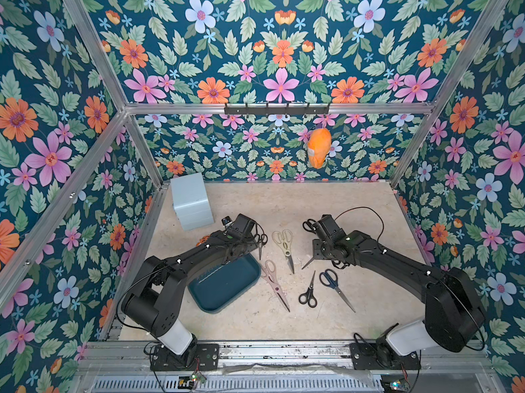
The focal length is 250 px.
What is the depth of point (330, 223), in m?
0.692
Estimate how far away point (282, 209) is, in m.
1.129
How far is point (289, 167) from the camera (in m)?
1.201
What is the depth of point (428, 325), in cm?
47.4
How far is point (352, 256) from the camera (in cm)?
60.8
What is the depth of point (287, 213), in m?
1.105
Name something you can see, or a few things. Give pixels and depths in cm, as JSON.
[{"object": "blue handled scissors", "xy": [329, 277], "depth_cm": 90.8}]
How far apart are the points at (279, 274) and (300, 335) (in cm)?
21.6
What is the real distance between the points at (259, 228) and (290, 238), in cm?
13.8
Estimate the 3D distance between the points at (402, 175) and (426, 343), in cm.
86.8
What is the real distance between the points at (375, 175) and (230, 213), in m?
0.746
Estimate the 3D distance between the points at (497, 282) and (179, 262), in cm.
90.2
